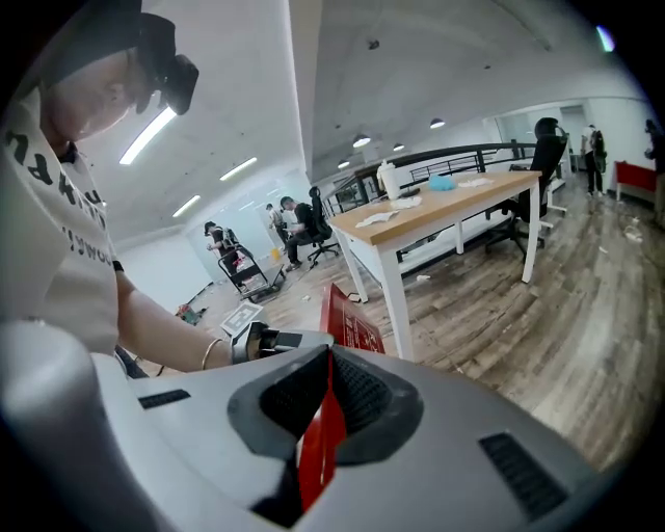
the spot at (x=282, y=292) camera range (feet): 7.2
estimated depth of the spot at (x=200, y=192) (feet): 13.8
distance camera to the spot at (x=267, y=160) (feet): 14.5
